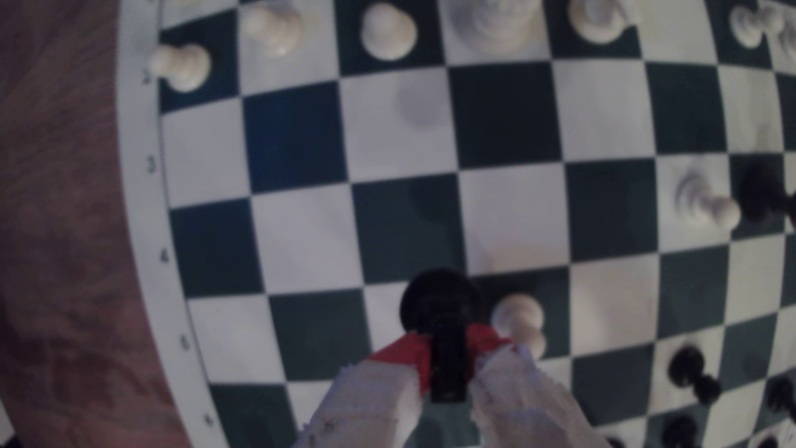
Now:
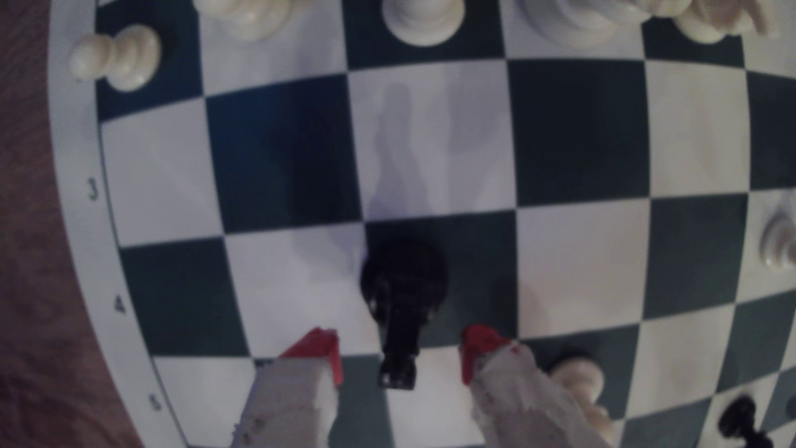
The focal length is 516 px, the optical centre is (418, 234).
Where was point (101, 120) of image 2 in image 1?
[162, 112]
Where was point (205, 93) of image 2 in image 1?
[242, 94]
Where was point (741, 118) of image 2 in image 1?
[643, 98]
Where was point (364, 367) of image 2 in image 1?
[350, 298]
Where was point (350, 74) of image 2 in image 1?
[340, 80]
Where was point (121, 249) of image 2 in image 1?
[170, 209]
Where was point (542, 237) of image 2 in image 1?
[480, 193]
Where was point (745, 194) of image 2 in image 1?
[652, 159]
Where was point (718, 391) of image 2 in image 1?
[659, 337]
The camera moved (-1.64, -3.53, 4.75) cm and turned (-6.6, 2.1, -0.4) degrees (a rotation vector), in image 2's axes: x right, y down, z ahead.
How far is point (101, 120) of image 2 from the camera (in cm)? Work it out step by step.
In image 1: (162, 112)
Lens distortion: too large to triangulate
Depth ≈ 11.6 cm
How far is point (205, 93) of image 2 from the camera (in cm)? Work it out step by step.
In image 1: (242, 94)
Lens distortion: too large to triangulate
Depth ≈ 11.6 cm
